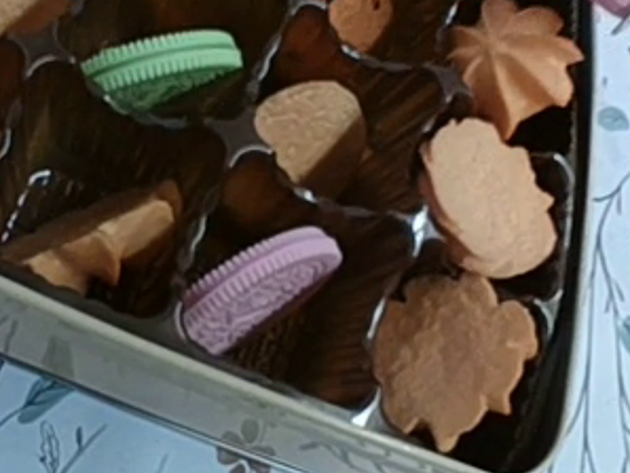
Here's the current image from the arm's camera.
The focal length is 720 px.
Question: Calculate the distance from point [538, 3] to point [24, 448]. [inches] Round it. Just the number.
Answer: 8

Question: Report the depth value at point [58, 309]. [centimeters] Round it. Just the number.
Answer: 11

